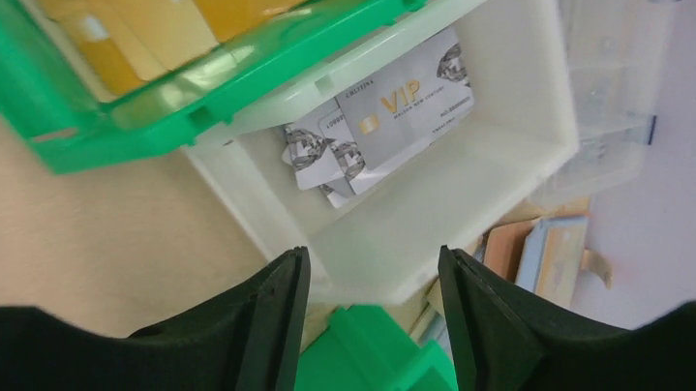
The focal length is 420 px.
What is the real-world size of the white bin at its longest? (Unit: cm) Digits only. 18.4
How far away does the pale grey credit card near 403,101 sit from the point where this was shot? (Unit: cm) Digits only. 24.8
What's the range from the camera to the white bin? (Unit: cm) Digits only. 23.6
